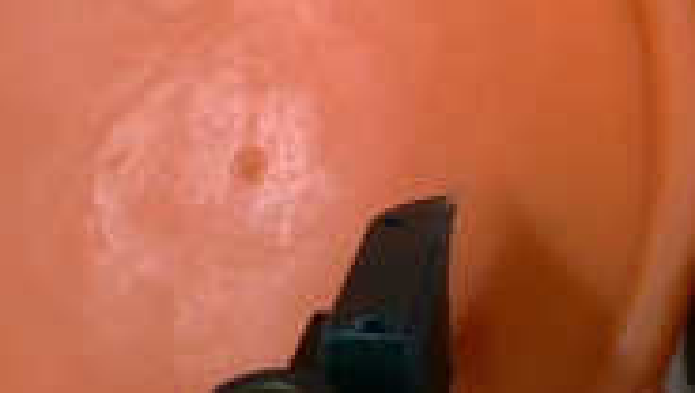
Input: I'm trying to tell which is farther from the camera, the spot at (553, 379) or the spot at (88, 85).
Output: spot at (88, 85)
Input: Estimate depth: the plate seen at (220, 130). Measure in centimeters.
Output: 12.1
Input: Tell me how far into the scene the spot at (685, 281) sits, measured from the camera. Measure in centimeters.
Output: 7.8
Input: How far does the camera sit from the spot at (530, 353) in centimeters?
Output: 9.1
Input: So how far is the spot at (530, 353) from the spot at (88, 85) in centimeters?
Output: 8.2
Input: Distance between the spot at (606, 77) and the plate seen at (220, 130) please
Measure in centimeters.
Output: 5.6
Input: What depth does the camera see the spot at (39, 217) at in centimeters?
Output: 13.4
